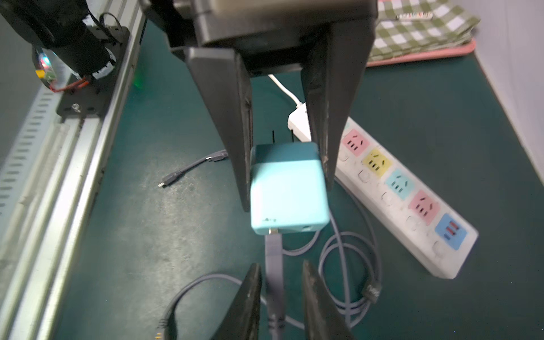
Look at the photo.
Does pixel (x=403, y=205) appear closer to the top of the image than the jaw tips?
Yes.
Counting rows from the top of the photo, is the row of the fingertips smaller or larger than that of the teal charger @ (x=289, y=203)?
Larger.
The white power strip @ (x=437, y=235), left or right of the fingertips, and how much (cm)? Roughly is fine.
21 cm right.
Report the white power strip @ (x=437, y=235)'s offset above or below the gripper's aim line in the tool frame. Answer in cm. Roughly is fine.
11 cm down.
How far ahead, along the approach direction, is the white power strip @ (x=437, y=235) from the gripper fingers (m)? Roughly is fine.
0.13 m.
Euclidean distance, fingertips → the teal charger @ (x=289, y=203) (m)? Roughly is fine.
0.03 m.
